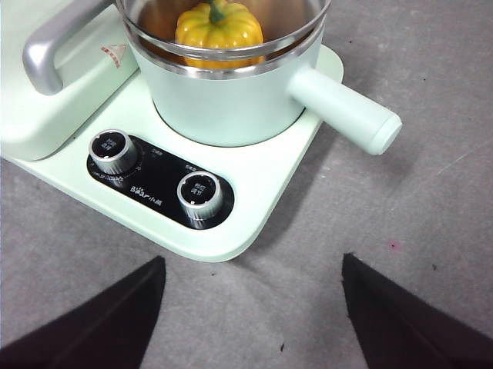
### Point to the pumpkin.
(219, 28)

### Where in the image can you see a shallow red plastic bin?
Not in the image

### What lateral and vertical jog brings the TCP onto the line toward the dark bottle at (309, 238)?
Dark bottle not found

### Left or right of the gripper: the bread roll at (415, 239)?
Bread roll not found

